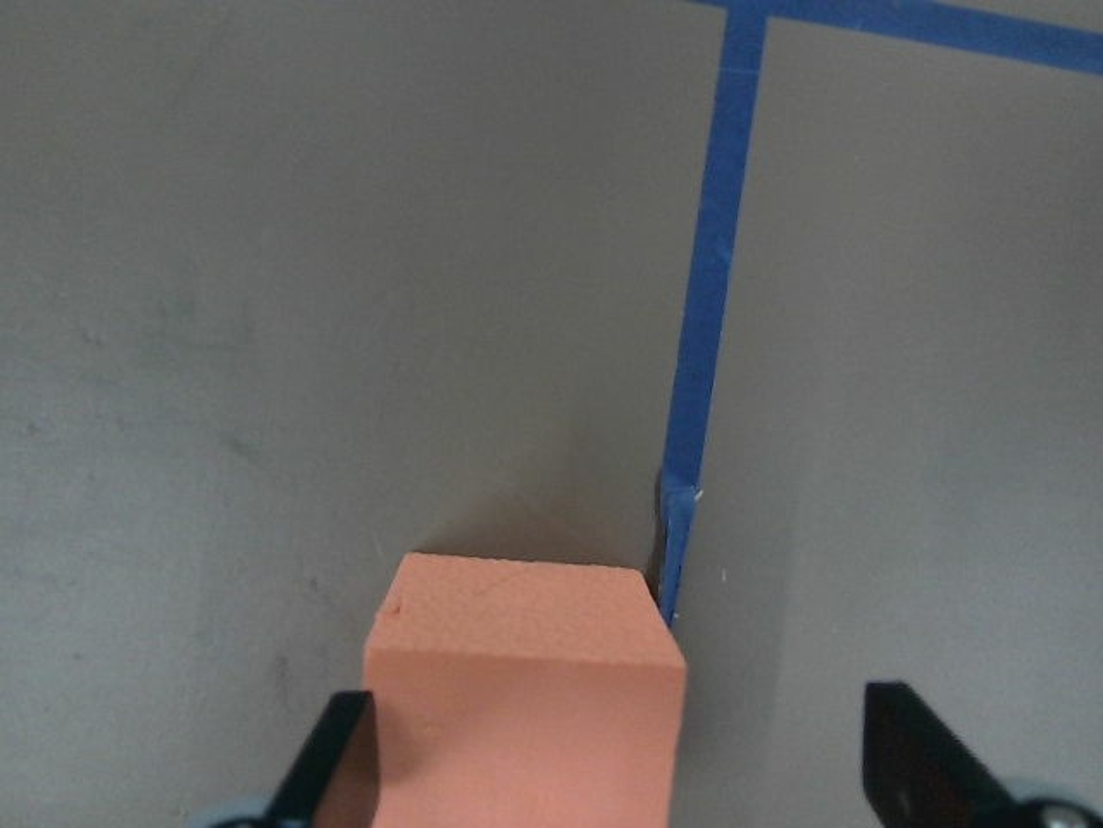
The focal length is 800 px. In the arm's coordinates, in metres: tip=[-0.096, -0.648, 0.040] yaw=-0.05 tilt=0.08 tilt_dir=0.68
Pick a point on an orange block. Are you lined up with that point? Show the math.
Orange block: at (528, 689)
Where the gripper would land: (614, 705)
Error right in the image ~ -0.018 m
Error up in the image ~ 0.011 m
Image right, in the arm's axes = (cos(yaw), sin(yaw)) = (cos(-0.05), sin(-0.05)) = (0.999, -0.050)
Image up, in the arm's axes = (-sin(yaw), cos(yaw)) = (0.050, 0.999)
Move = error right * image right + error up * image up = -0.018 * (0.999, -0.050) + 0.011 * (0.050, 0.999) = (-0.017, 0.012) m
New position = tip + move = (-0.096, -0.648) + (-0.017, 0.012) = (-0.113, -0.636) m
Distance to move = sqrt((-0.017)**2 + 0.012**2) = 0.021 m
Lined up (within 0.02 m)? 0.021 >= 0.02, so no
